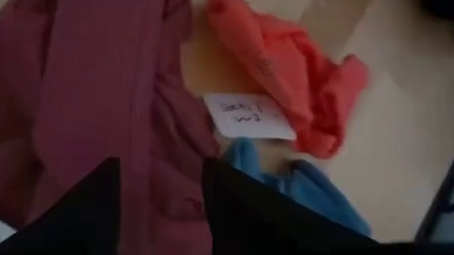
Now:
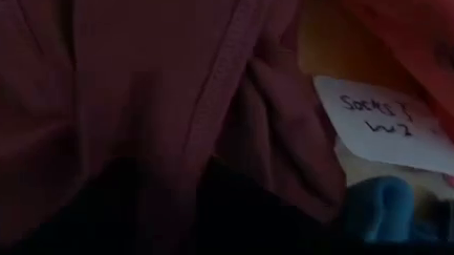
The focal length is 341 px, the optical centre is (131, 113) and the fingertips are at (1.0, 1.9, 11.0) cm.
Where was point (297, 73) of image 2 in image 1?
[181, 89]
